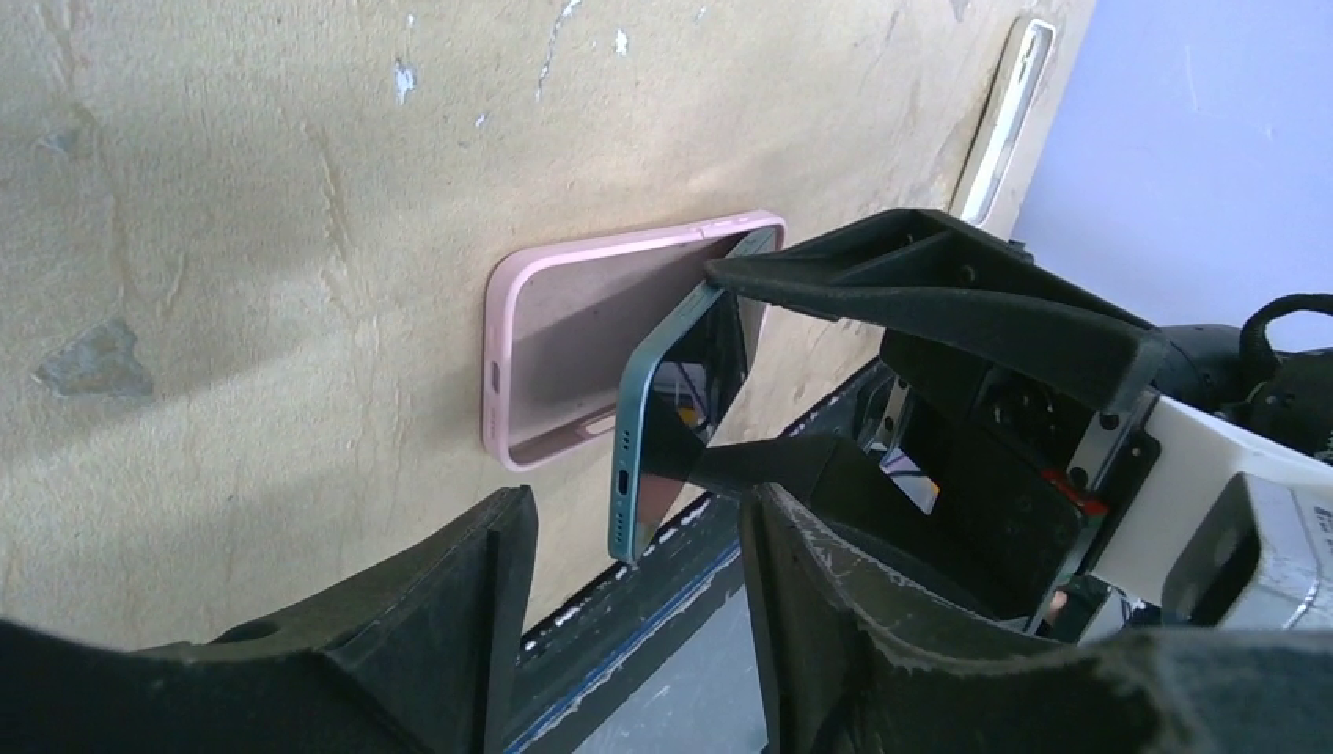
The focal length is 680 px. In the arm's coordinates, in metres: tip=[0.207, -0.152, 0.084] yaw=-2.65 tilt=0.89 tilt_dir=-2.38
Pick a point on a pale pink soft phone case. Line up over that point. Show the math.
Pale pink soft phone case: at (580, 294)
Spot straight below the gripper: (428, 362)
Gap right in the picture ≈ 0.055 m
Gap up in the picture ≈ 0.001 m
Picture right, in the arm's axes = (cos(yaw), sin(yaw)) = (cos(-2.65), sin(-2.65)) = (-0.882, -0.472)
Picture up, in the arm's axes = (-sin(yaw), cos(yaw)) = (0.472, -0.882)
Move = gap right × picture right + gap up × picture up = 0.055 × (-0.882, -0.472) + 0.001 × (0.472, -0.882) = (-0.048, -0.027) m
Goal = tip + move = (0.207, -0.152) + (-0.048, -0.027) = (0.159, -0.179) m
Length of the move = √((-0.048)² + (-0.027)²) = 0.055 m
Already lined up (within 0.02 m)? 0.055 ≥ 0.02, so no
